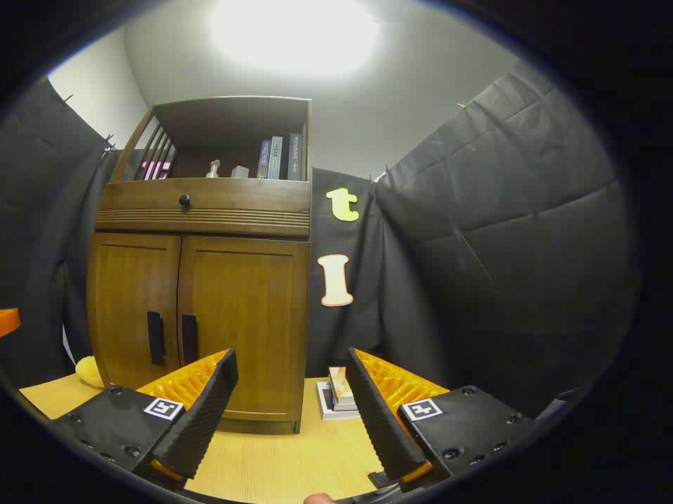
Which of these two is further from the camera: the spot at <250, 416>, the dark vertical handle at <155, 338>?
the spot at <250, 416>

What is the distance between the dark vertical handle at <155, 338> and the round knob at <184, 201>, measured point to point?
~34.5 centimetres

Camera-to-round knob at <184, 201> range?
~39.7 centimetres

Compared with the spot at <319, 224>, is the brown wooden shoe cabinet at <201, 315> farther from the camera? Return a boolean.
false

Camera-to-spot at <336, 152> range?
~161.0 centimetres

